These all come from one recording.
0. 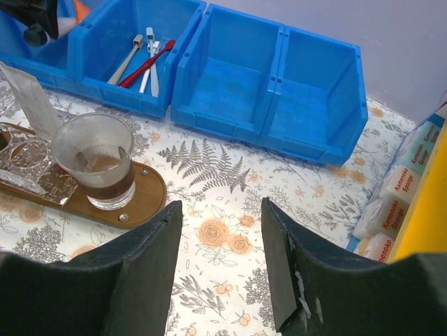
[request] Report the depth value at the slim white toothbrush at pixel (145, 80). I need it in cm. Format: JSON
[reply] {"result_cm": 51.7}
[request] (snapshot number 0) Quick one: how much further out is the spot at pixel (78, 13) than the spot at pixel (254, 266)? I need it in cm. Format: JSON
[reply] {"result_cm": 12.6}
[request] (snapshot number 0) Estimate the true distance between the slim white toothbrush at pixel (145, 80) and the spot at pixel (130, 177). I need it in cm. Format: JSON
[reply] {"result_cm": 25.5}
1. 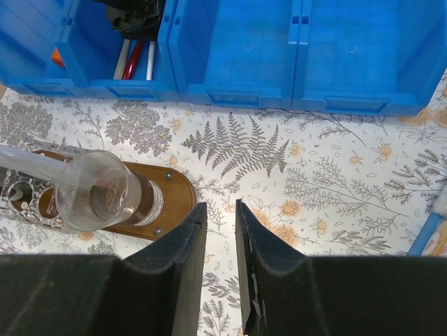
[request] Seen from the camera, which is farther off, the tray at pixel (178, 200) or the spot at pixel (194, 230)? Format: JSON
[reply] {"result": "tray at pixel (178, 200)"}
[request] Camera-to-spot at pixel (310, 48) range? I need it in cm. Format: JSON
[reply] {"result_cm": 41.1}
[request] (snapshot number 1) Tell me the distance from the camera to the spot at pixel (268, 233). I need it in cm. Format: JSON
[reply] {"result_cm": 9.8}
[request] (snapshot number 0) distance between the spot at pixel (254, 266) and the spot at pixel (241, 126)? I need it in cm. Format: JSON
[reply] {"result_cm": 21.5}
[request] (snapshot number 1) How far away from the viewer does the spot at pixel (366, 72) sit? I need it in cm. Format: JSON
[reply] {"result_cm": 38.6}
